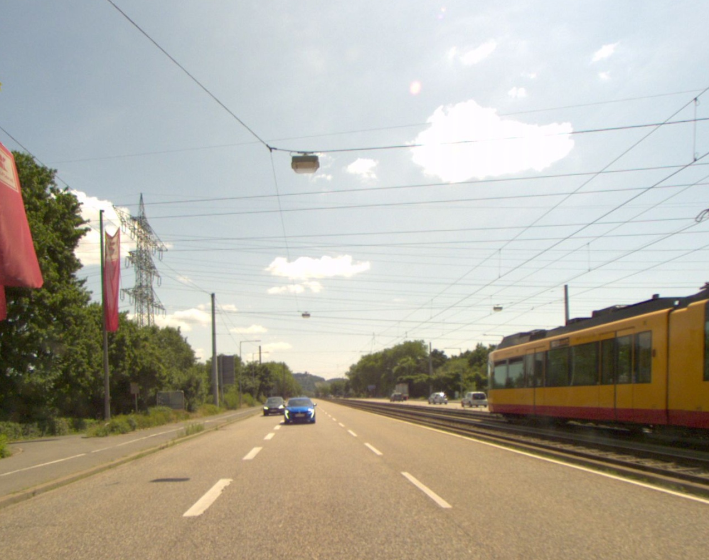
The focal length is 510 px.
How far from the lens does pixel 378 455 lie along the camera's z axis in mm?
12500

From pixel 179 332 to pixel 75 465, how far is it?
48.9 m

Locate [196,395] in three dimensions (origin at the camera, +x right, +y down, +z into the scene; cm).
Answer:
(-1180, 844, 3559)

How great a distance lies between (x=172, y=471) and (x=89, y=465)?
2.27 metres

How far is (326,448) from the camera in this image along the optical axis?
47.3 ft

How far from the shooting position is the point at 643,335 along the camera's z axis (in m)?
13.8

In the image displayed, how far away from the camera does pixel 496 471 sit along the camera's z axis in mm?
9720

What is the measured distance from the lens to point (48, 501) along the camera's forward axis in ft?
25.1

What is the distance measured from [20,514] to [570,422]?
16.6 metres

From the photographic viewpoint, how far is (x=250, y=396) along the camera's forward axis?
70.3m

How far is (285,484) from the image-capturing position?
8.64 meters

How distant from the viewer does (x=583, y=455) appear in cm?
1280

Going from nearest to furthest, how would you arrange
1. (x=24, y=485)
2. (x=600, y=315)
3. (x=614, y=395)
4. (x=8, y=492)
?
(x=8, y=492)
(x=24, y=485)
(x=614, y=395)
(x=600, y=315)

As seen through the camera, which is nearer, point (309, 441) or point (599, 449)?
point (599, 449)

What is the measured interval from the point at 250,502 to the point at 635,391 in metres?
11.0

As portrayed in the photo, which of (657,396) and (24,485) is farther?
(657,396)

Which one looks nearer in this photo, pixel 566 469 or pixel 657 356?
pixel 566 469

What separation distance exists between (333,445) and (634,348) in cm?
870

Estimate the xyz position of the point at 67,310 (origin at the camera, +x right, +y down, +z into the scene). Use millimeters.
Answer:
(-13341, 1364, 22558)

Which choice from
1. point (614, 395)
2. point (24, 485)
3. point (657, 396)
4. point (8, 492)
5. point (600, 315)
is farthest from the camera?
point (600, 315)

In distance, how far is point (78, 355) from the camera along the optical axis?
83.3ft

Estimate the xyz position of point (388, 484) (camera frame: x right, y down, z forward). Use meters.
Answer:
(0.60, 3.63, 8.60)

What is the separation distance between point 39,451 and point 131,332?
71.7ft
